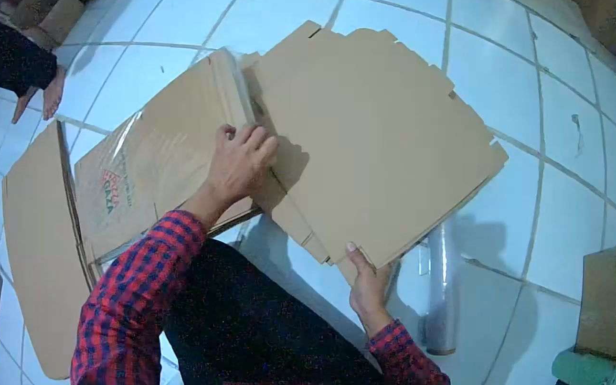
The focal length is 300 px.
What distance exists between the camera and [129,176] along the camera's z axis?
0.537 metres

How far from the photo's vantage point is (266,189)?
1.684 ft

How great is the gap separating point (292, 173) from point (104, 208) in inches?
17.16

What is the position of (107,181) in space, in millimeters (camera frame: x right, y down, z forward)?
(-454, -30, 559)

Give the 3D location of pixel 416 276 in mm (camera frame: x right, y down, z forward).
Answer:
(222, 167, 551)

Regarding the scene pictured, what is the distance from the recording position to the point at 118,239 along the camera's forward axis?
1.699 ft

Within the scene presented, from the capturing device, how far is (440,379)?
336 mm

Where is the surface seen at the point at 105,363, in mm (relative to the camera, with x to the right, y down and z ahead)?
(-165, 143, 171)

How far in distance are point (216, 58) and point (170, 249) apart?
38.6 centimetres

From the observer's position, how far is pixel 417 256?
0.562 meters

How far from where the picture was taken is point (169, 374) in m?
0.505

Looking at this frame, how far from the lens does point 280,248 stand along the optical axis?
570mm

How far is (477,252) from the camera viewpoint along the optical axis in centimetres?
52.6

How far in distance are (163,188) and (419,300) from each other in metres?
0.542

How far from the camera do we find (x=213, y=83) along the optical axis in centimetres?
49.4
